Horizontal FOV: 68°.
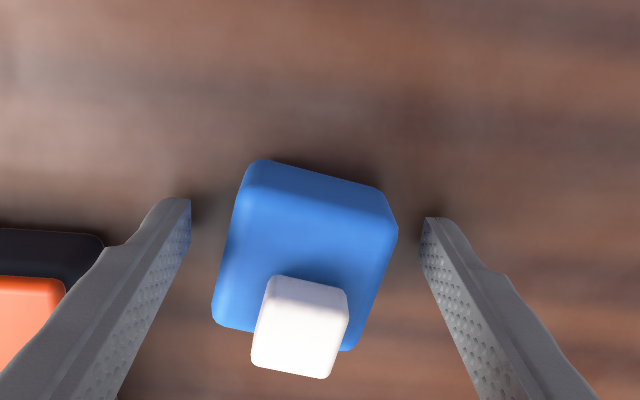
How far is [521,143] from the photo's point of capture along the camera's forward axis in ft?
0.542

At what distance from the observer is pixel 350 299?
0.479 ft

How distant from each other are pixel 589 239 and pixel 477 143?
0.061 metres

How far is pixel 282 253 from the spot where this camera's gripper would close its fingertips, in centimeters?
3.0

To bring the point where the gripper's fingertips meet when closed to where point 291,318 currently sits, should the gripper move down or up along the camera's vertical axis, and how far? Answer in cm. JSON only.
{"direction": "down", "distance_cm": 2.2}

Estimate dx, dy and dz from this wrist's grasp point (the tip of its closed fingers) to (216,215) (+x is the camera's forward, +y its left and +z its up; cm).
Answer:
(0.4, 3.3, 0.5)

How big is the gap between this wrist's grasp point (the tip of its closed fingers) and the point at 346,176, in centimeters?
2.3

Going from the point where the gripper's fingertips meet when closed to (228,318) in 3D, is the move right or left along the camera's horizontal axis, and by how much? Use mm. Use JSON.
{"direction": "left", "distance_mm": 24}

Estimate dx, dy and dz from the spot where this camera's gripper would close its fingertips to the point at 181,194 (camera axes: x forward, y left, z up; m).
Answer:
(0.001, 0.045, 0.012)

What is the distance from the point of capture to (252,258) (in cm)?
14.0

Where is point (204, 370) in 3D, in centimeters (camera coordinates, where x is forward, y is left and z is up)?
(19.8, 4.8, -7.1)

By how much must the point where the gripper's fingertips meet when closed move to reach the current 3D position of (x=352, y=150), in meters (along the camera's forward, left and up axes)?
(-0.003, -0.016, 0.027)

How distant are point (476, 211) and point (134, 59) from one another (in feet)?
0.421

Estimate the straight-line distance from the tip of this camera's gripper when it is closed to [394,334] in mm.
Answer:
62

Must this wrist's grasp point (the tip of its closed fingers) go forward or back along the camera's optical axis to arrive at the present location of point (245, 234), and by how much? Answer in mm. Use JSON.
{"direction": "back", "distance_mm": 31}

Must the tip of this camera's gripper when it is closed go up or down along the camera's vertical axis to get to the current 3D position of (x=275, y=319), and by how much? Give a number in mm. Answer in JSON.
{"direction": "down", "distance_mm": 22}

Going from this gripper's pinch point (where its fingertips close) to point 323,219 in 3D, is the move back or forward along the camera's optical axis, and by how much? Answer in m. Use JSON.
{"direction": "back", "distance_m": 0.032}

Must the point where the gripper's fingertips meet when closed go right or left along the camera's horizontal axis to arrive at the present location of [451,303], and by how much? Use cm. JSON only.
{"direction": "right", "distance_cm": 4.1}

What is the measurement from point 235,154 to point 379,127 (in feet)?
0.165

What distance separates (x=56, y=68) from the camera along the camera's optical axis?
0.152 m
